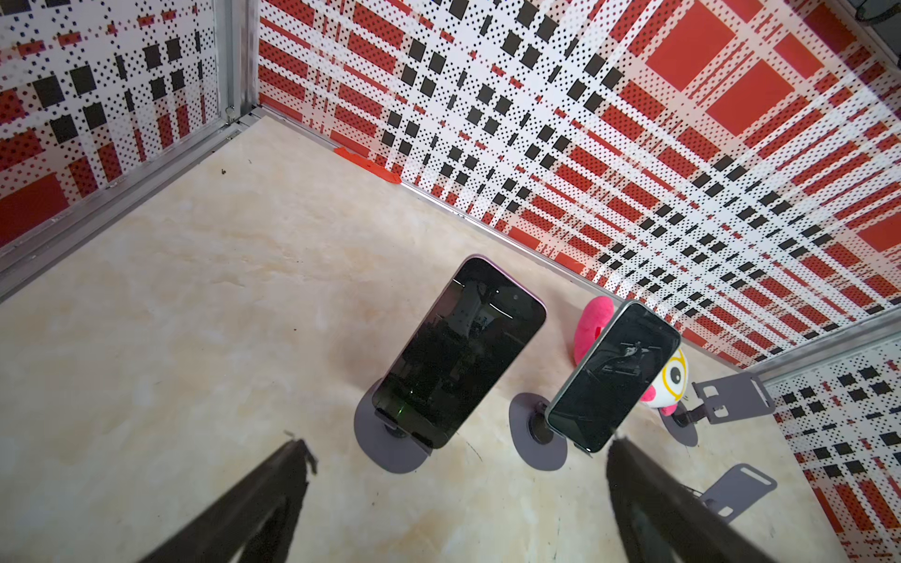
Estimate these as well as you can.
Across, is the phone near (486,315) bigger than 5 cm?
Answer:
yes
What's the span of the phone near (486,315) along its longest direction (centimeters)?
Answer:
14.6 cm
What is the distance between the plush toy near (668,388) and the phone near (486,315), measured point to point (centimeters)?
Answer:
37.6 cm
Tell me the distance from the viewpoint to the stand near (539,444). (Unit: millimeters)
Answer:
374 mm
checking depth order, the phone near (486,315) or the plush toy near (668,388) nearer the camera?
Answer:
the phone
